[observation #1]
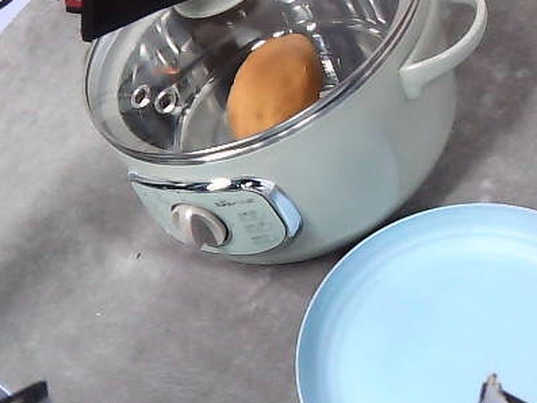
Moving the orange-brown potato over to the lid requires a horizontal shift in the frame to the left.
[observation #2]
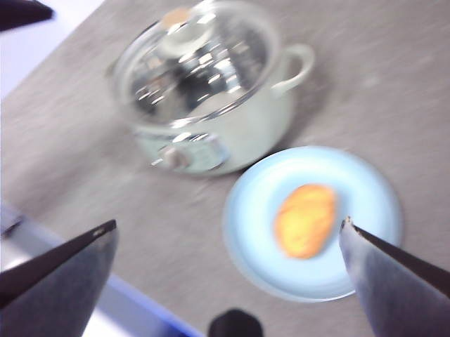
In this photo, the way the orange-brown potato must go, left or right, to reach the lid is left.
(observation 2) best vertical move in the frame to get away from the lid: down
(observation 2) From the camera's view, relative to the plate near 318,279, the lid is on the left.
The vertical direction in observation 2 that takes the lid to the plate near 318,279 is down.
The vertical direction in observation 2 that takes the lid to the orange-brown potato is down.
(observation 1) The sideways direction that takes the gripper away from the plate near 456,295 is left.
